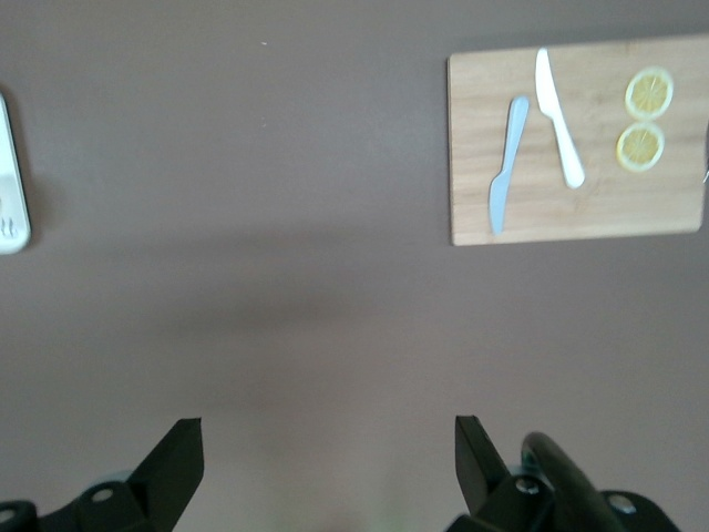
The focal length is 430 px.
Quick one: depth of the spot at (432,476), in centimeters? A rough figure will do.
Depth: 65 centimeters.
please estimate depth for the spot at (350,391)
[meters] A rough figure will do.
The camera is 0.63 meters from the spot at (350,391).
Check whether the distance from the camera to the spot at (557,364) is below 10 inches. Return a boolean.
False
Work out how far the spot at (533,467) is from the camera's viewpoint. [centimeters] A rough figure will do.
Approximately 11 centimeters.
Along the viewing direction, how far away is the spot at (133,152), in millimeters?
560 millimeters or so.
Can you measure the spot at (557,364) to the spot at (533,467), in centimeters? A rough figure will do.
My estimate is 57 centimeters.
